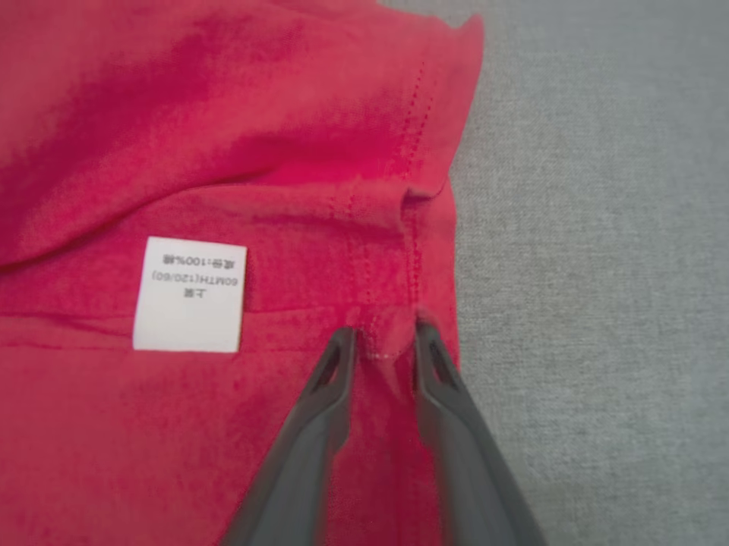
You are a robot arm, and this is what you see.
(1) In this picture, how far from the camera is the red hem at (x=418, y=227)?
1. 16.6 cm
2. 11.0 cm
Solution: 2
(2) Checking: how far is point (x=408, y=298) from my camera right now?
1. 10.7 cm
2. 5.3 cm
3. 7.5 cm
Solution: 1
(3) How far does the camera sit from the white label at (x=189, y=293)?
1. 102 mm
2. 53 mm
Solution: 1
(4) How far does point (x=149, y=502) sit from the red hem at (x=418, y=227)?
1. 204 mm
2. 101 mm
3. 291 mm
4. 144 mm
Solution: 2
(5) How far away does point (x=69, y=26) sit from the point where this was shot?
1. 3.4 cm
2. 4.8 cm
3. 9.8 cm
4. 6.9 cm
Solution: 3
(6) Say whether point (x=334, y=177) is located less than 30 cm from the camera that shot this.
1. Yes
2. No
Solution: 1
